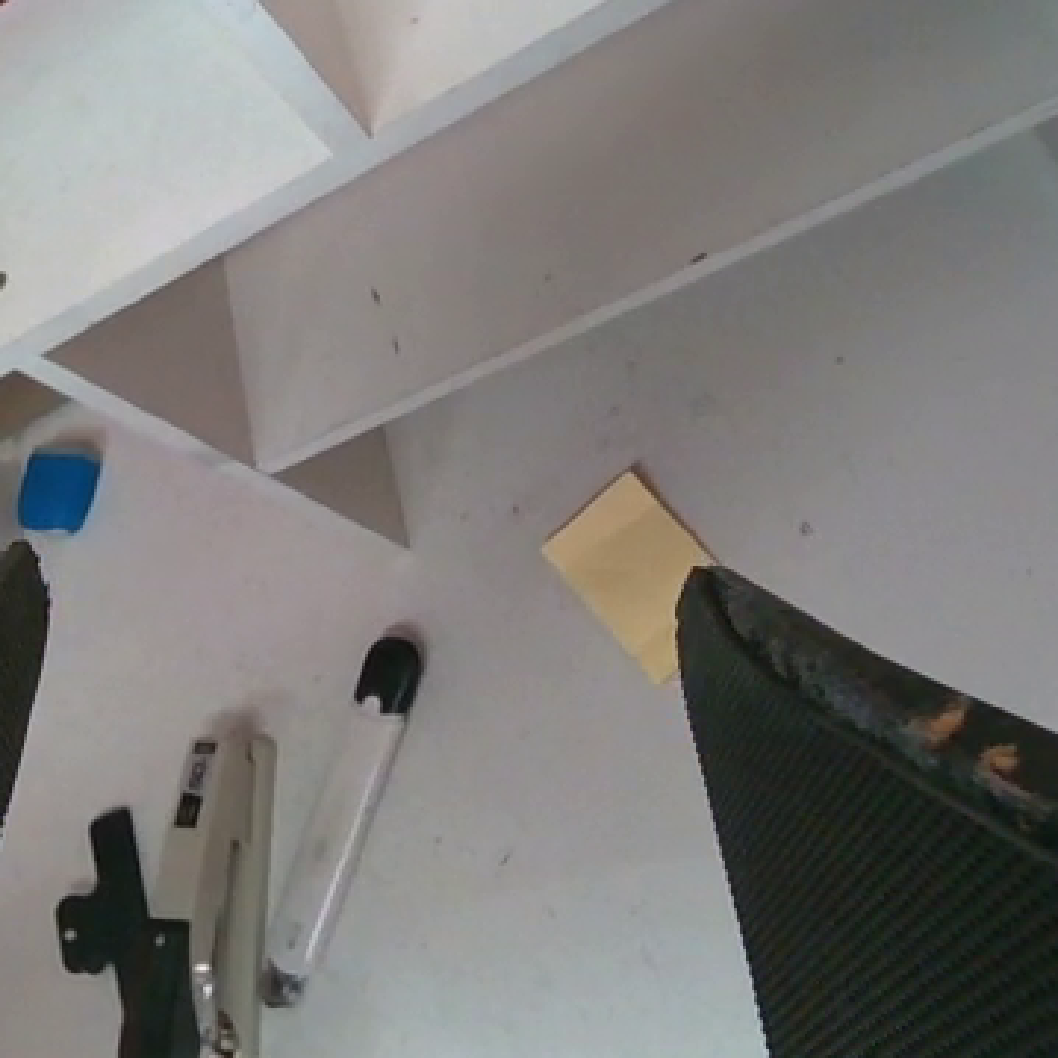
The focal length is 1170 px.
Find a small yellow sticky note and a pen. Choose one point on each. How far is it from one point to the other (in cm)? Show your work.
Small yellow sticky note: at (623, 552), depth ~ 48.9 cm
Pen: at (393, 664), depth ~ 51.5 cm
Gap in the image plane ~ 10.9 cm
Depth gap = 51.5 - 48.9 = 2.6 cm
Total distance = sqrt(gap in the image plane**2 + depth gap**2) = sqrt(10.9**2 + 2.6**2) = 11.2 cm
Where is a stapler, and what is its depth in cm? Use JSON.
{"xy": [184, 953], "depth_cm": 48.4}
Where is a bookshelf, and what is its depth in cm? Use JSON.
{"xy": [452, 51], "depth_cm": 29.7}
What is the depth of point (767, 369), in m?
0.49
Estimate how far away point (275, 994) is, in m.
0.51
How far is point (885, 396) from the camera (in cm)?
46.1
